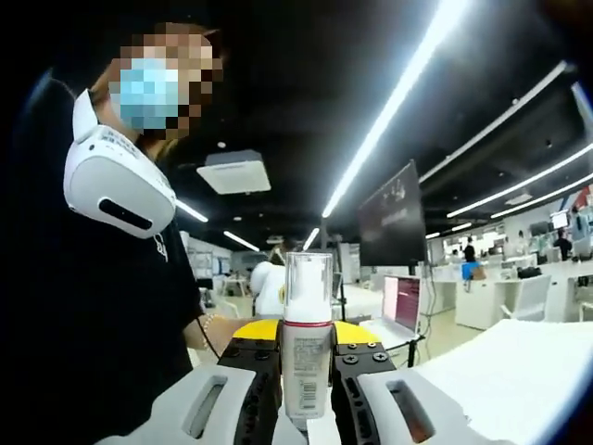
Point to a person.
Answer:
[102,306]

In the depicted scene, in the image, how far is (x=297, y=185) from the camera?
12.307 feet

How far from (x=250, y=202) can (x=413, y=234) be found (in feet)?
13.914

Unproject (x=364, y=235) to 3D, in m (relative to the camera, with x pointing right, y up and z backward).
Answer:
(0.313, -0.018, -1.072)

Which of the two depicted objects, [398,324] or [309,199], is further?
[309,199]

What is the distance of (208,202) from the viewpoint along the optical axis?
4.193 meters

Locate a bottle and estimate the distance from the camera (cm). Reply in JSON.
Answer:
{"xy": [306, 356], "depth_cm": 9.8}

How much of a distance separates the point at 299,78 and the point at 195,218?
4809 mm

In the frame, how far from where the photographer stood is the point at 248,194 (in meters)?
3.987

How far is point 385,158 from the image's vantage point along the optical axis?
9.501 feet

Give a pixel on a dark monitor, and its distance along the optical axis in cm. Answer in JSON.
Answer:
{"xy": [392, 222], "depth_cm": 74.7}

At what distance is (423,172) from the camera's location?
3.160 m

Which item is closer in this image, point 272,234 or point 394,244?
point 394,244

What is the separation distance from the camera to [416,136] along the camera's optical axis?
2244 mm

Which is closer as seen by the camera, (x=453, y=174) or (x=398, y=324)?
(x=398, y=324)

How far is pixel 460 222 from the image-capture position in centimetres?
470.0

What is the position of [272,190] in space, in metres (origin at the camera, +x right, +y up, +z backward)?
(-0.735, 0.844, -3.885)

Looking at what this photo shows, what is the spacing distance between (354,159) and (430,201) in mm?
2977

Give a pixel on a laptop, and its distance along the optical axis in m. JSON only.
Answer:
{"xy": [400, 306], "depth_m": 0.761}

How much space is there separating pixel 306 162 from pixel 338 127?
914mm

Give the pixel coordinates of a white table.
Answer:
(499, 370)

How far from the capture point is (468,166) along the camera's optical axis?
2584mm
